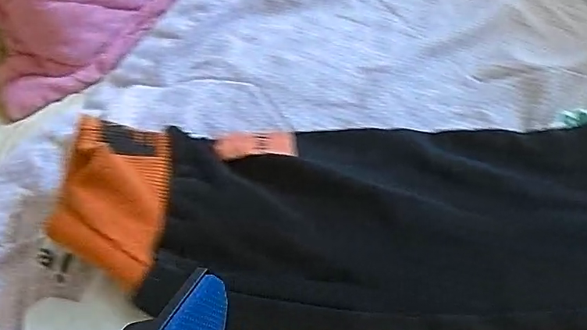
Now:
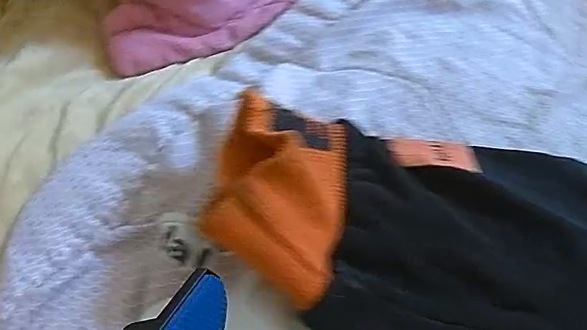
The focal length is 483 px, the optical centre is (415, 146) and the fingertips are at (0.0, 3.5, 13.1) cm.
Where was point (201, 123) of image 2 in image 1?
[63, 149]
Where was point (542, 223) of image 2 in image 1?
[358, 195]
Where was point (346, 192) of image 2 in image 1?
[169, 189]
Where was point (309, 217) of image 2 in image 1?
[127, 214]
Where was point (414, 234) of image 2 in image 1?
[228, 219]
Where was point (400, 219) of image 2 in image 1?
[215, 207]
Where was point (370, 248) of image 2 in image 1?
[189, 236]
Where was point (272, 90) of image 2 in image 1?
[117, 111]
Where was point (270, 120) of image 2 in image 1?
[99, 136]
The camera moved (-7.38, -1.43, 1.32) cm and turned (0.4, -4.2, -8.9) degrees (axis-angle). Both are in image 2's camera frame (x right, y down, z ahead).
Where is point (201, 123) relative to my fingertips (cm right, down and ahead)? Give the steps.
Same point in image 1: (63, 149)
Lens distortion: too large to triangulate
Estimated depth ≈ 21.6 cm
Right of the camera ≈ -10.3 cm
Down from the camera ≈ -1.1 cm
Offset = (right, down, depth) - fingertips = (-10.3, -1.1, 21.6) - (0.0, 3.5, 13.1) = (-10.3, -4.6, 8.5) cm
Would closing now pinch that exact spot? no
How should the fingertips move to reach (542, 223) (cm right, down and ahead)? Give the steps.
Same point in image 1: (358, 195)
Lens distortion: small
With the camera's turn undone = (358, 195) rotated by (-0.4, 4.2, 8.9) degrees = (386, 191)
Disparity in x = 386 - 542 = -156 px
Pixels from centre = 386 - 415 = -29 px
Depth = (focal length · move right - pixels from centre · move ahead) / disparity = (483 · (-7.38) - (-29) · 1.32) / (-156) = (-3564.54 - (-38.28)) / (-156) = -3526.26 / (-156) = 22.6 cm
Right of the camera ≈ 6.1 cm
Down from the camera ≈ 3.8 cm
Offset = (right, down, depth) - fingertips = (6.1, 3.8, 22.6) - (0.0, 3.5, 13.1) = (6.1, 0.3, 9.5) cm
Would closing now pinch that exact spot? no
